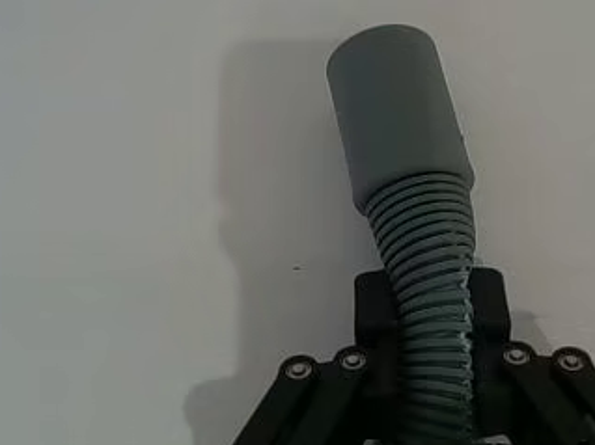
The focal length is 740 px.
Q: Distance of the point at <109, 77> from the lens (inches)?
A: 7.8
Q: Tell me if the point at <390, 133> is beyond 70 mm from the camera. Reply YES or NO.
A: YES
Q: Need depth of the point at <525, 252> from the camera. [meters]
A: 0.166
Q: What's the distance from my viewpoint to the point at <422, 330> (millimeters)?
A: 157
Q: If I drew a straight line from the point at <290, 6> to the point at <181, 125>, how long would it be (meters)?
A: 0.042
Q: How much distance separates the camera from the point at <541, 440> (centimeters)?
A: 13.6
